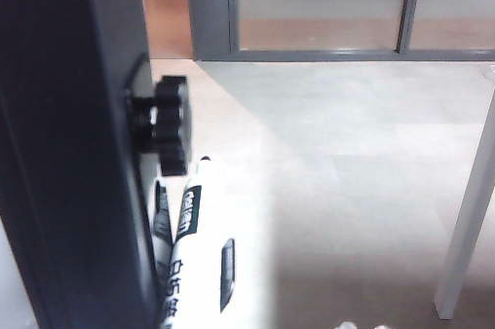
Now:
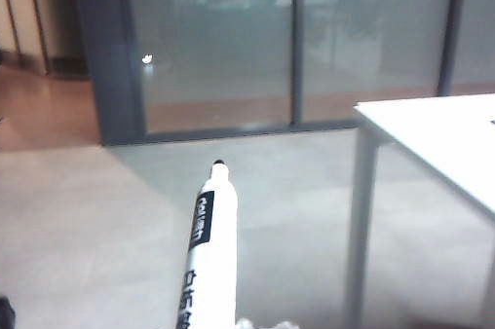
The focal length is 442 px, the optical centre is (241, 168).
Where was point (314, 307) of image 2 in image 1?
[409, 242]
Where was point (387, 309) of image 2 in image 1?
[493, 255]
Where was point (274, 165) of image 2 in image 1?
[372, 94]
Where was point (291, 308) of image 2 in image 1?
[383, 241]
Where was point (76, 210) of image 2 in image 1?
hidden
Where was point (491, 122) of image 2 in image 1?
out of view
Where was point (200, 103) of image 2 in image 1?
[297, 21]
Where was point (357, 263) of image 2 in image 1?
[477, 198]
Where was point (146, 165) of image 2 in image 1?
[237, 84]
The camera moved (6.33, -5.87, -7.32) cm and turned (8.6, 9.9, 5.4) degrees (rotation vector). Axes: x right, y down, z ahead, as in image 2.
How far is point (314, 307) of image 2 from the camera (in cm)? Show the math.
In image 1: (409, 242)
Lens distortion: small
Corrected for the turn = (409, 242) rotated by (-8.6, -9.9, -5.4) degrees = (339, 294)
Parallax in x = 339 - 314 = 25 px
Pixels from centre = 339 - 241 = 98 px
Depth = (focal length * move right - pixels from centre * move ahead) / parallax = (442 * 6.33 - 98 * (-7.32)) / 25 = (2797.86 - (-717.36)) / 25 = 3515.22 / 25 = 140.6 cm
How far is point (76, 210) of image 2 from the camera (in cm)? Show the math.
In image 1: hidden, so can't triangulate
Estimated depth ~ 203.4 cm
